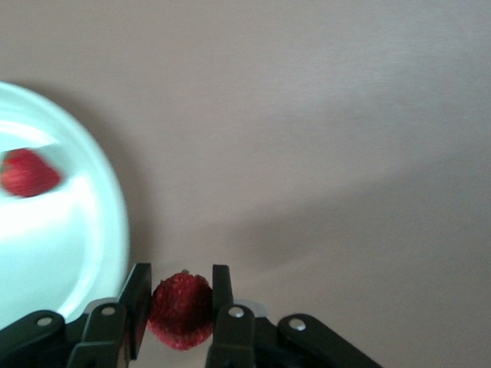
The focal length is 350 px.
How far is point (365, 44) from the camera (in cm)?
22.9
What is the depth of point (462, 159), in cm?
22.7
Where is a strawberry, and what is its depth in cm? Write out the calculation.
Pixel: (180, 311)
Edge pixels: (175, 348), (189, 273)
Span in pixels = √((189 - 175)² + (348 - 273)²) = 76 px
Actual span ≈ 3.3 cm
Depth = focal length · actual span / span in pixels = 350 · 3.3 / 76 = 15.2 cm
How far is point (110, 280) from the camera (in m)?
0.215
